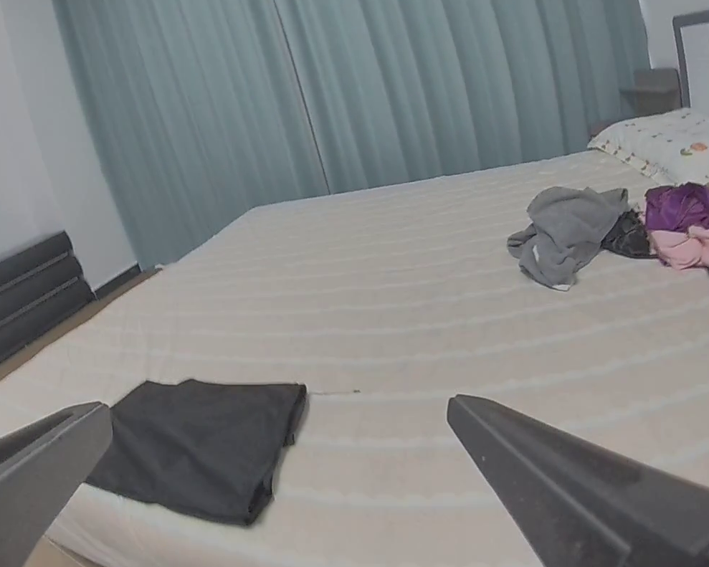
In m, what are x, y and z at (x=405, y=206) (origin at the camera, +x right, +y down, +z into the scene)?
(0.176, -0.256, 1.251)

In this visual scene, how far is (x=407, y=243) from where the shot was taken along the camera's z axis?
0.95 metres

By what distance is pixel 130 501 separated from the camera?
0.38 m

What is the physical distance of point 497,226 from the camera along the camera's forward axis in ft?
3.01

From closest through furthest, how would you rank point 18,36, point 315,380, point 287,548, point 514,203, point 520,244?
point 287,548
point 315,380
point 520,244
point 514,203
point 18,36

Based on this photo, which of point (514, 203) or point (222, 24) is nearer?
point (514, 203)

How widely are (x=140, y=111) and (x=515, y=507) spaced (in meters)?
2.57

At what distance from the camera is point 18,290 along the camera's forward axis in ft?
5.35

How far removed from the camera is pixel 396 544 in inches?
12.70

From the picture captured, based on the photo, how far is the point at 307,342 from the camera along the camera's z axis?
2.146 feet

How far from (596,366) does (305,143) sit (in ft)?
5.61

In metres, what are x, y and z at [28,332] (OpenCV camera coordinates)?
(-1.865, 0.365, 1.655)

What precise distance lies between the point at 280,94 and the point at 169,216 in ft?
3.81

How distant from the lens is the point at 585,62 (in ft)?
4.69

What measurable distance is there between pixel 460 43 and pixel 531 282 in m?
1.34

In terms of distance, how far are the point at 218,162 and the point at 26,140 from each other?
1.35m

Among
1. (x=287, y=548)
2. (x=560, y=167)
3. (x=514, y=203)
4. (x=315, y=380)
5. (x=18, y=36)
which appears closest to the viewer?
(x=287, y=548)

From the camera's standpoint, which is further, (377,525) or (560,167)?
(560,167)

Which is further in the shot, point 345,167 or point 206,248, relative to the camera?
point 345,167

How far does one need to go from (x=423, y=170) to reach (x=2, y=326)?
2475 mm

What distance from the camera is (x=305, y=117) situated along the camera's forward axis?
1779 mm

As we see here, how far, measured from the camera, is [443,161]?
1.76 m

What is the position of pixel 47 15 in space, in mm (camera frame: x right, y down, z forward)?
(-2047, -1814, 1551)
